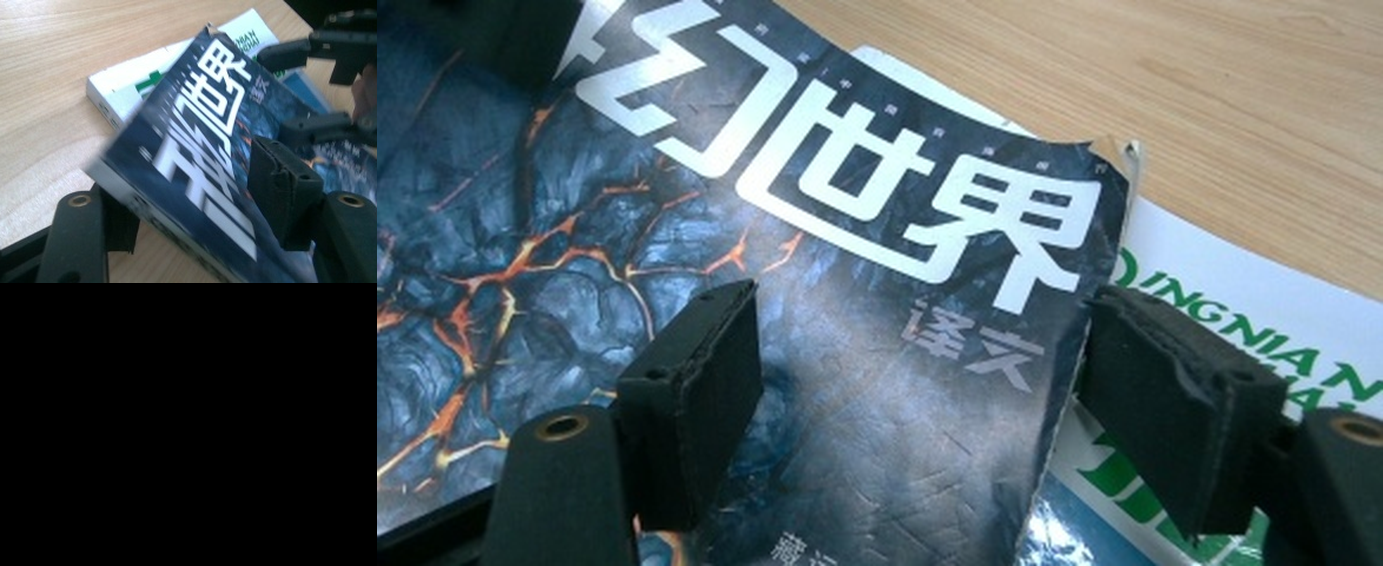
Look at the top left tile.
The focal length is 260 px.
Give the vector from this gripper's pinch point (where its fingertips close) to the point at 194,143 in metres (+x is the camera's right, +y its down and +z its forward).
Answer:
(0.000, -0.006, 0.016)

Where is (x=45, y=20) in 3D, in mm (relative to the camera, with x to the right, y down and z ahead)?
(-98, -83, 166)

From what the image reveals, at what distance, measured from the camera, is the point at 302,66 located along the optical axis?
0.213 meters

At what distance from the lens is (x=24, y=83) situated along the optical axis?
5.49 inches

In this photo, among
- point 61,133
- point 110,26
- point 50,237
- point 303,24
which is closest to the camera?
point 50,237

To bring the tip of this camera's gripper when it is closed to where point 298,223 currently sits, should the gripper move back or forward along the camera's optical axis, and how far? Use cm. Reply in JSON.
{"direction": "back", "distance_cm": 3.6}

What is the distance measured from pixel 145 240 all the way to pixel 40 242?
7.8cm

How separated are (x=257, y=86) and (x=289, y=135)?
5.1cm

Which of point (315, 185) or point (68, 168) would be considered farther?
point (68, 168)

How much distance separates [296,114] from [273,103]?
0.068ft

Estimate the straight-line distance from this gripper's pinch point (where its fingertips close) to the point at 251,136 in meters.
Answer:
0.064

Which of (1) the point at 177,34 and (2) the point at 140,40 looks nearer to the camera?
(2) the point at 140,40

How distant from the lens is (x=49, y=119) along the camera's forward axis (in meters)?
0.137

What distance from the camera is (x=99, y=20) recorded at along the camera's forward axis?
191 mm

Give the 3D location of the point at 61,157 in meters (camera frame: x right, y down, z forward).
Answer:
(-0.068, 0.009, 0.131)

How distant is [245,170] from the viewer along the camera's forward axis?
14.4 cm

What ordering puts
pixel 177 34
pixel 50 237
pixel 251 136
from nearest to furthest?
pixel 50 237 → pixel 251 136 → pixel 177 34

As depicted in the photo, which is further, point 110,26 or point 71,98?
point 110,26

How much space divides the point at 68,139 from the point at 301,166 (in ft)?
0.382

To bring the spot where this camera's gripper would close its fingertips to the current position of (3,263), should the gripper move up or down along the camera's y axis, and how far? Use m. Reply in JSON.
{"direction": "down", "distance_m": 0.022}

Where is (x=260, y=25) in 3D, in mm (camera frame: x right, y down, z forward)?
(68, -109, 245)

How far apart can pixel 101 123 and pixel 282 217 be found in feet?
0.373

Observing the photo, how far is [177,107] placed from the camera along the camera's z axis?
0.446 feet

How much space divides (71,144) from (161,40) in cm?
12.4

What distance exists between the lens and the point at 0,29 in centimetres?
14.8

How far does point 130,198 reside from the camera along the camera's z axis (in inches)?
2.96

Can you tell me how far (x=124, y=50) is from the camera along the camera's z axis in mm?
189
